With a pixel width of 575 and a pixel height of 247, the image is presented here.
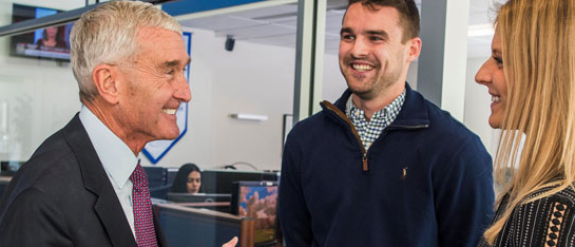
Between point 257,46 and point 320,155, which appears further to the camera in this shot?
point 257,46

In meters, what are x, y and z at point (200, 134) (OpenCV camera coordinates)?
(-0.45, 0.06, 3.94)

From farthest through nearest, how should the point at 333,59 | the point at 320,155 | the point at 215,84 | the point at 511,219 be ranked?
the point at 215,84 → the point at 333,59 → the point at 320,155 → the point at 511,219

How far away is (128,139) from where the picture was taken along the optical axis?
5.03ft

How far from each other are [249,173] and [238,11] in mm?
879

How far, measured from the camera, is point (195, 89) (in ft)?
12.3

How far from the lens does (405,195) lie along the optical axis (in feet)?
6.76

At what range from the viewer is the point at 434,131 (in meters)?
2.08

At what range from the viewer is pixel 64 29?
16.7 ft

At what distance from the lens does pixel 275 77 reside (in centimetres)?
325

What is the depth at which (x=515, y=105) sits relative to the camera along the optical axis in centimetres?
134

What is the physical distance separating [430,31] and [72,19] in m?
2.90

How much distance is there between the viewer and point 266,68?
332 centimetres

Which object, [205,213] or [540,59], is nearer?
[540,59]

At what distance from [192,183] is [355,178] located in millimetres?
2053

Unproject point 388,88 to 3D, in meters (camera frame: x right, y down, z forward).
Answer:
(0.29, -0.10, 2.18)

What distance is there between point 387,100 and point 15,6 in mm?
3967

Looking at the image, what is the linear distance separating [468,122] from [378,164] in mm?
611

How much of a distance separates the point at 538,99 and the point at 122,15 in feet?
2.62

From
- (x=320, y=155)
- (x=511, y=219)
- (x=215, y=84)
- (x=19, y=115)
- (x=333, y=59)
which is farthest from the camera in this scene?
(x=19, y=115)

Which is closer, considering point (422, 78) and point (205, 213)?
point (422, 78)

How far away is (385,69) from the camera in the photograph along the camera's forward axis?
2.15 metres

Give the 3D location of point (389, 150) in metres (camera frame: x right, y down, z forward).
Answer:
(0.29, 0.07, 2.10)
